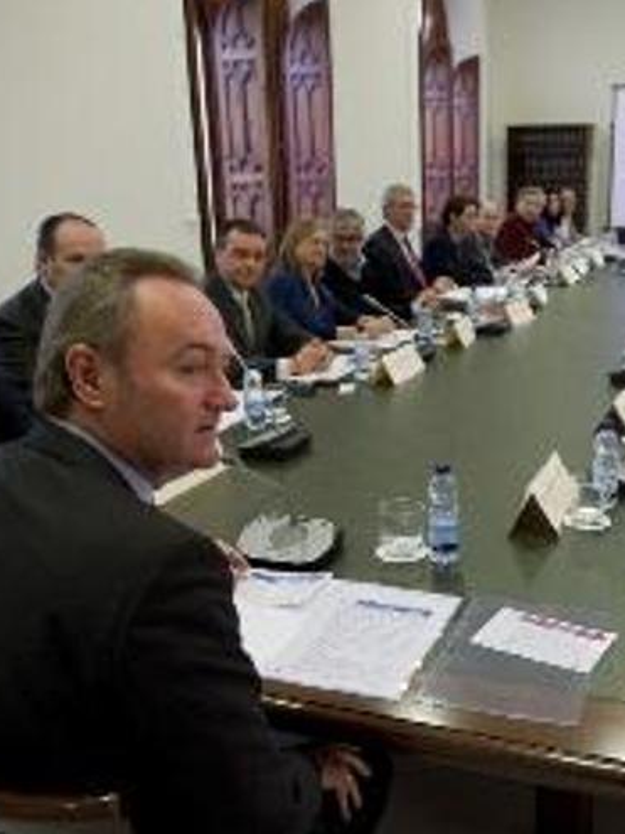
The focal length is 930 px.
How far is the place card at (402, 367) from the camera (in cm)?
292.6
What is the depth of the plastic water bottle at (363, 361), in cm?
305.7
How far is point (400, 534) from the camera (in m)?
1.58
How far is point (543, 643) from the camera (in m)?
1.27
